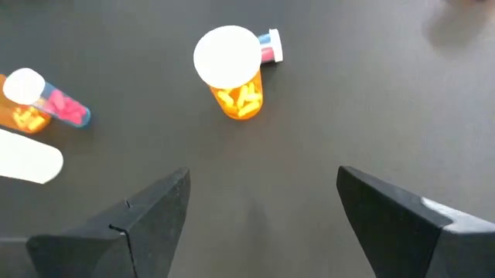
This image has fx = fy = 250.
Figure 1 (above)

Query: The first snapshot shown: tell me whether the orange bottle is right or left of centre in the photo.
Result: left
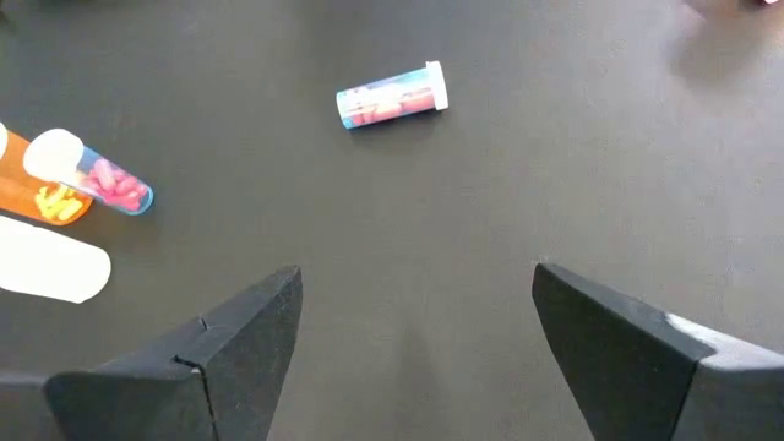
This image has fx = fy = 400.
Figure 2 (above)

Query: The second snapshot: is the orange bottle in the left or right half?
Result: left
